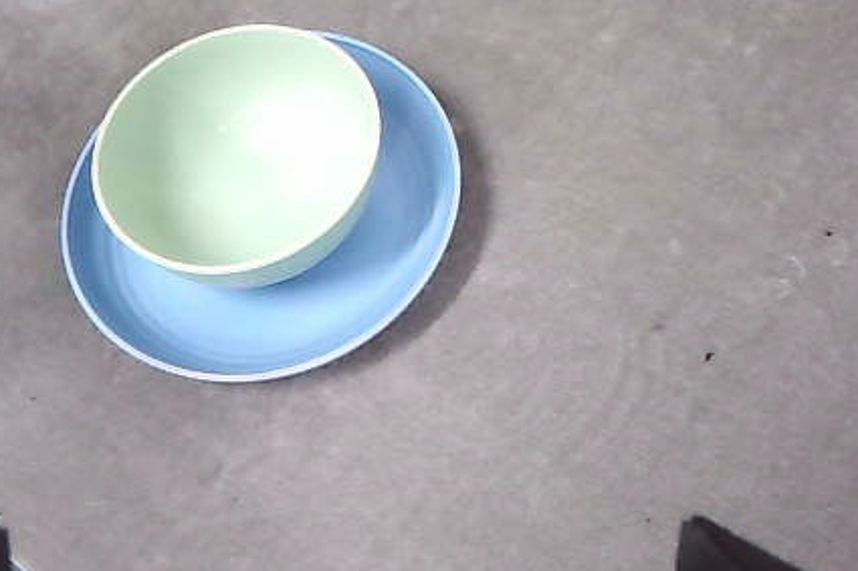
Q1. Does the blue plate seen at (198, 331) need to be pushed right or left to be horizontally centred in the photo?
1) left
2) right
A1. 2) right

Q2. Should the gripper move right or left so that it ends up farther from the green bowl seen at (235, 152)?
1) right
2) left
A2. 1) right

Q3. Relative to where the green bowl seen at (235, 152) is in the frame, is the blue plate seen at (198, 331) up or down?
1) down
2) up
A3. 1) down

